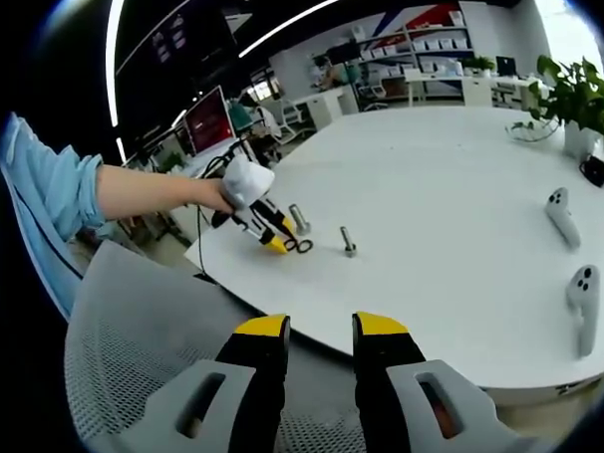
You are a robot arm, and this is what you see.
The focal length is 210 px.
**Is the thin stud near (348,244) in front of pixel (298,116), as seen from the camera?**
Yes

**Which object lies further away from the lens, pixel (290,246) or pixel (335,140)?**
Pixel (335,140)

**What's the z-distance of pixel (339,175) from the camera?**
577 mm

